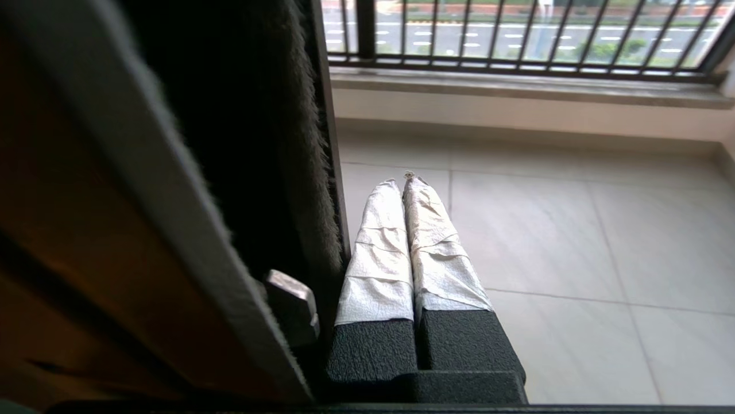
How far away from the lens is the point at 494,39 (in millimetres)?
1537

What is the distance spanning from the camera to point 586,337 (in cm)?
116.2

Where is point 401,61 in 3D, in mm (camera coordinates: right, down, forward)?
(151, -674, 1622)

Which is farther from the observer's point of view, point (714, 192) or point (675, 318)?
point (714, 192)

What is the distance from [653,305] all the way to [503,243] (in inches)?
19.98

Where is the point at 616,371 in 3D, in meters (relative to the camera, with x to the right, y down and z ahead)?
(0.743, 0.459, 1.094)

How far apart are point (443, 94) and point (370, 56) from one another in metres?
0.363

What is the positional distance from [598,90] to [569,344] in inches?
41.06

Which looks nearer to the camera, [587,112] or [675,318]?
[675,318]

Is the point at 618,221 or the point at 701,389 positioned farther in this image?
the point at 618,221

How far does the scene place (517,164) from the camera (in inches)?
65.11

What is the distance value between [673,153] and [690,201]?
291mm

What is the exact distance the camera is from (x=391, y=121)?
1.765m

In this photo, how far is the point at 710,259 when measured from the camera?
1.323 meters

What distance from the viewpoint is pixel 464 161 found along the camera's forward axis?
167.4 cm

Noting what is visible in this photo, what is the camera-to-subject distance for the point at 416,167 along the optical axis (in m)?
1.625

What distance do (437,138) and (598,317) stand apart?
99.2 centimetres

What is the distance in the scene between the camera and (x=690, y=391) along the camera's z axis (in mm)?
1053

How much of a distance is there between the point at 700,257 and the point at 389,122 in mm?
1324

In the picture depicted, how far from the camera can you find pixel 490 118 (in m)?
1.684

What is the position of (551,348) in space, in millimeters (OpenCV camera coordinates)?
(573, 411, 1147)
